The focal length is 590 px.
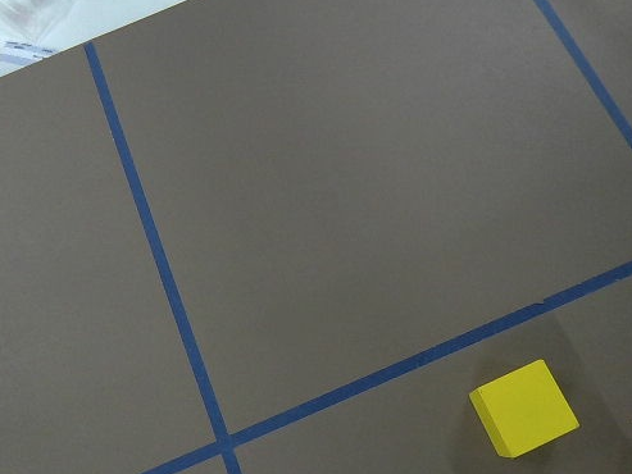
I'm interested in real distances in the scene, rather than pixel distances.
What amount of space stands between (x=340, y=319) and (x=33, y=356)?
256mm

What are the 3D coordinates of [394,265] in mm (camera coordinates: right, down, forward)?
(64, 24, 486)

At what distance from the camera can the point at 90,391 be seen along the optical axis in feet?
1.57

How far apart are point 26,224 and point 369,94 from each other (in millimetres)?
327

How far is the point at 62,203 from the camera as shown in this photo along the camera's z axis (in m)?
0.53

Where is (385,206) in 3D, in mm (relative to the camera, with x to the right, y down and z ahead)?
(58, -25, 503)

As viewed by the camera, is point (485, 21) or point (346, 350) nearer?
point (346, 350)

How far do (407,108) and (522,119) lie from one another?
99 millimetres

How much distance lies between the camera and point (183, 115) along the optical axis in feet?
1.80

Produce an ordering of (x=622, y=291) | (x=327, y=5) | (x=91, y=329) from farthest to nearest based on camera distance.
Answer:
(x=327, y=5), (x=91, y=329), (x=622, y=291)

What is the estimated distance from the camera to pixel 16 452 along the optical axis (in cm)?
46.9

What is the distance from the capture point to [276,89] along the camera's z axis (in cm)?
54.8

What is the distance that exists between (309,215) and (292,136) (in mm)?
77

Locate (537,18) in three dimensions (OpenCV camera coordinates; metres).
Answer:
(0.201, -0.198, 0.543)

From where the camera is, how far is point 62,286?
509 millimetres

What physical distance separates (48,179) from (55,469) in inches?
9.86

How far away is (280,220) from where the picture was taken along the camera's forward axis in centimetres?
50.8

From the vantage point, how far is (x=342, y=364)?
1.530 ft

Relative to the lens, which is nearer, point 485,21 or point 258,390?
point 258,390

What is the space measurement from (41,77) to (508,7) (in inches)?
17.48

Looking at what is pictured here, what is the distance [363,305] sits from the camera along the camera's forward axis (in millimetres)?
479

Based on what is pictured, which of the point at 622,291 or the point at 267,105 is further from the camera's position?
the point at 267,105

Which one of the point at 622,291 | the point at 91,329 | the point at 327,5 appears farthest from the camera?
the point at 327,5
